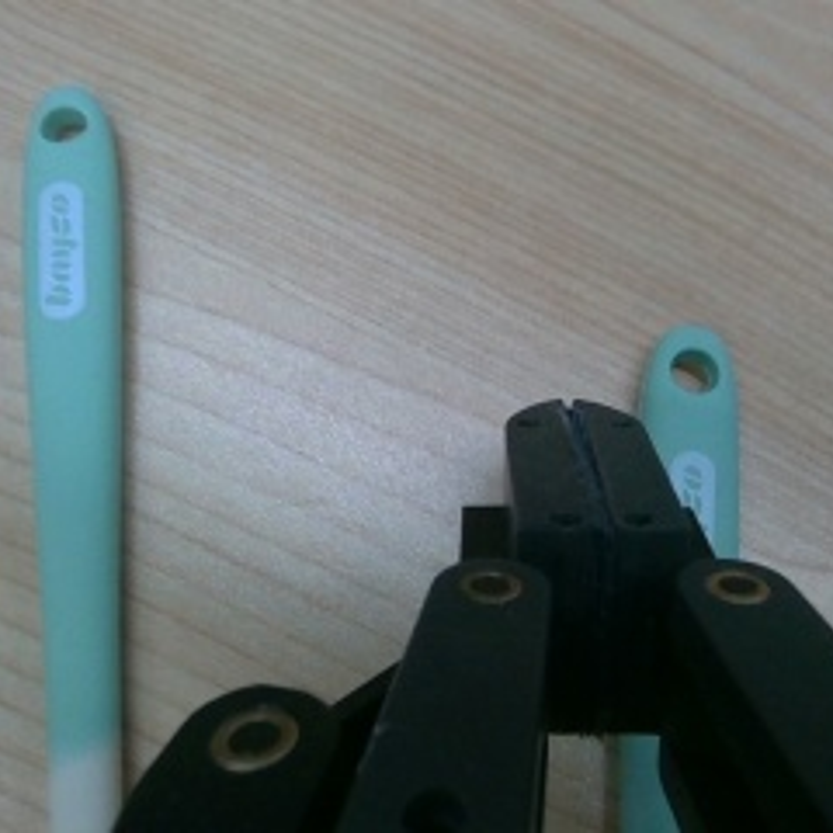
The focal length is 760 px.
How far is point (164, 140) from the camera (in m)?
0.134
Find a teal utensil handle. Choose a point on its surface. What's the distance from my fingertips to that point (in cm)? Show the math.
Where the fingertips would meet: at (561, 460), depth ≈ 11.2 cm
Teal utensil handle: at (71, 175), depth ≈ 12.3 cm
Ahead = object depth − fingertip depth = 12.3 − 11.2 = 1.1 cm
Right of the fingertips ≈ -8.0 cm
Down from the fingertips ≈ -4.6 cm
Straight-line distance = √(ahead² + right² + down²) = √(1.1² + (-8.0)² + (-4.6)²) = 9.3 cm
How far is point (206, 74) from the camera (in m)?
0.139
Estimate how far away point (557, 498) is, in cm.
8.0
